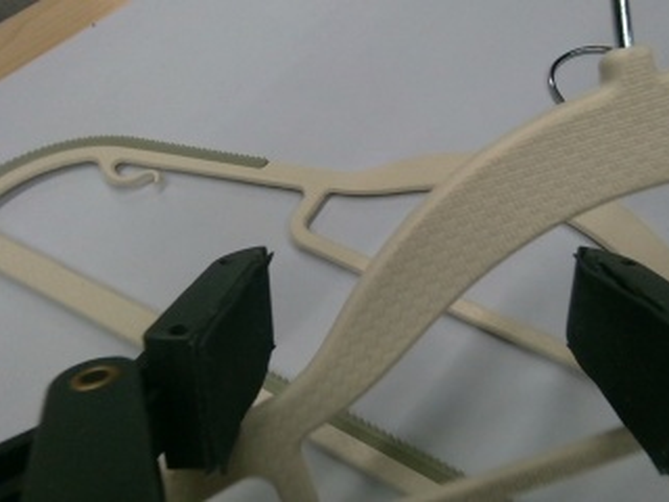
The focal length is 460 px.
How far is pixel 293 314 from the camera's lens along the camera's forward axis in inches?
6.21

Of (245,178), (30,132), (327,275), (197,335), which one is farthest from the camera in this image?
(30,132)

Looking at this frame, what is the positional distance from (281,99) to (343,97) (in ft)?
0.095

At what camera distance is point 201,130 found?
8.19 inches

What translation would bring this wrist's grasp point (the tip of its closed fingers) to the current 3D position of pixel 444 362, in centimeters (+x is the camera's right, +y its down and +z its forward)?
(1.5, 2.8, 2.9)

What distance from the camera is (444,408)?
135 mm

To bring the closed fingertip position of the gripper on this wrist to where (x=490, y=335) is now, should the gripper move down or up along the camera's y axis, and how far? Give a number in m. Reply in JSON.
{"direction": "down", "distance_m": 0.020}

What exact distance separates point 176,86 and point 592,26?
0.203m

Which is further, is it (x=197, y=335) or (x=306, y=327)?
(x=306, y=327)

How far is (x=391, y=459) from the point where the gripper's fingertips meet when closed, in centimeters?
5.4

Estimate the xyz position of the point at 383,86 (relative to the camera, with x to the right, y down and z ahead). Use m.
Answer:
(0.023, -0.075, 0.206)

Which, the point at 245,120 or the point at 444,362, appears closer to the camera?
the point at 444,362

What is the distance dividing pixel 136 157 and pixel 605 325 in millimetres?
189

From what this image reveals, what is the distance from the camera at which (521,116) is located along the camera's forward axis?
186 mm

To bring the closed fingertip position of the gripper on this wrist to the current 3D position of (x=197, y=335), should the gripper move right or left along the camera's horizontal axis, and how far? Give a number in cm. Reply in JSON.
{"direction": "left", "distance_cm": 4.0}

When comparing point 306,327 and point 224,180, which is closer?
point 306,327

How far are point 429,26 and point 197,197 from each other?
14.1 cm

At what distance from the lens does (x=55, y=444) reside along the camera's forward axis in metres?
0.056

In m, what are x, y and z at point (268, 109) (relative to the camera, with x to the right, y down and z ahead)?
(-0.029, -0.064, 0.209)

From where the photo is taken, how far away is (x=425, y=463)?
128 millimetres

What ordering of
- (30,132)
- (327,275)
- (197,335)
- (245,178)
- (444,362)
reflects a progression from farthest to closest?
(30,132) > (245,178) > (327,275) > (444,362) > (197,335)

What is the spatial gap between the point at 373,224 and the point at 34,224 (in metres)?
0.139

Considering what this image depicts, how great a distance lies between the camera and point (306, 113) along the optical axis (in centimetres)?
20.4

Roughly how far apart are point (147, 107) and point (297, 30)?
0.276 ft

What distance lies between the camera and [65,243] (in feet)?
0.617

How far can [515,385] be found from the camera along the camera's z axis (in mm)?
134

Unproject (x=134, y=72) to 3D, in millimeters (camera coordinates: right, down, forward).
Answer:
(-99, -90, 236)
